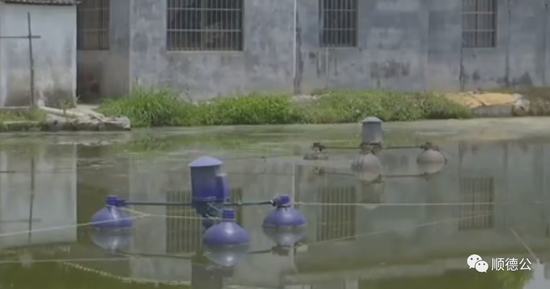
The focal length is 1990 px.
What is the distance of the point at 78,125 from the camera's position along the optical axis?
111 ft

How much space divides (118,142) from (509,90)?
54.3 ft

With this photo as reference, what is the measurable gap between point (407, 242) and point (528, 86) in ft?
96.5

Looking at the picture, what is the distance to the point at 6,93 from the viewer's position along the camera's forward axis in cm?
3566

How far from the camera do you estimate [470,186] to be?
2324cm

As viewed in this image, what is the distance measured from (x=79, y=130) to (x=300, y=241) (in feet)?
55.8

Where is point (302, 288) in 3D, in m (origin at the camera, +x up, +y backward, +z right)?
(-1.05, -14.64, 0.20)

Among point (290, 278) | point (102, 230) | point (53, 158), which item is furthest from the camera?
point (53, 158)

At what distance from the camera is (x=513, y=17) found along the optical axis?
151ft

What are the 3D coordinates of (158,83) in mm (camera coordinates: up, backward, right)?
(1203, -39554, -2310)

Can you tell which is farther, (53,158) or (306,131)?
(306,131)

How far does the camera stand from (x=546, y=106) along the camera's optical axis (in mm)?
43756

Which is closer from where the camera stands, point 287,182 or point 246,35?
point 287,182

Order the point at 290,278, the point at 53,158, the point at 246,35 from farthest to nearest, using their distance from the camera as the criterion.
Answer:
the point at 246,35 > the point at 53,158 > the point at 290,278

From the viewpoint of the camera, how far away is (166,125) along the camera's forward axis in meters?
36.8

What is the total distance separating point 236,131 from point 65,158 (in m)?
8.27

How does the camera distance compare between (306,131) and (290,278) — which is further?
(306,131)

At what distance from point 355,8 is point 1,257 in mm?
27533

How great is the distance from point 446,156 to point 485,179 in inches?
152

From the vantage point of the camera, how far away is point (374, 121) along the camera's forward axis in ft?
88.2

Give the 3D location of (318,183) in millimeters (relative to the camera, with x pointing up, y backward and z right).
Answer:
(-460, -23363, 511)

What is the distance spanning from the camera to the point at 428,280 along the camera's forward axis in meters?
15.1

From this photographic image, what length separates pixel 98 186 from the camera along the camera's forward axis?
22.7 m
